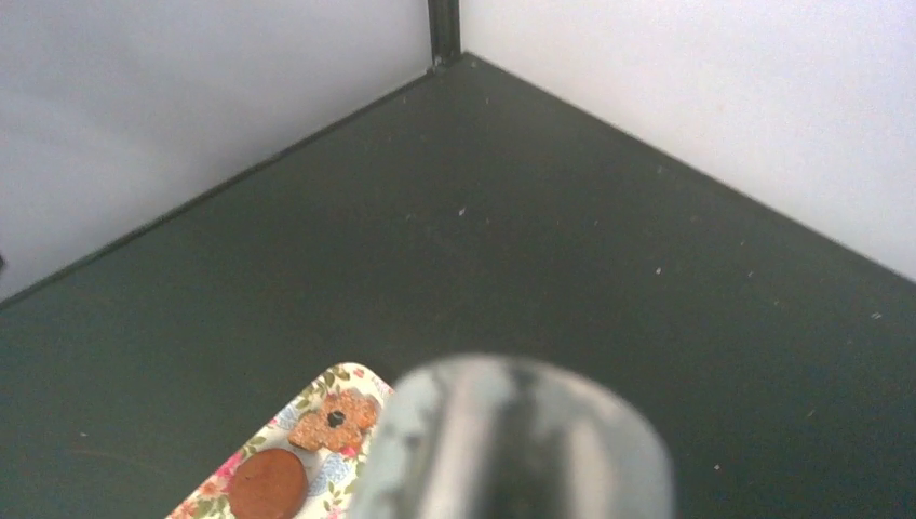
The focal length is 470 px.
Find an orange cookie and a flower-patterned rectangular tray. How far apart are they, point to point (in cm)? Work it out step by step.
Orange cookie: at (332, 427), depth ≈ 29.8 cm
Flower-patterned rectangular tray: at (332, 467), depth ≈ 29.2 cm
Offset across the image ≈ 2.3 cm
Depth offset = 29.8 - 29.2 = 0.6 cm
Straight-line distance = sqrt(offset across the image^2 + depth offset^2) = sqrt(2.3^2 + 0.6^2) = 2.4 cm
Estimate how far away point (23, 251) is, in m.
0.430
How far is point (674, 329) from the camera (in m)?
0.343
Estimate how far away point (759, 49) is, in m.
0.363
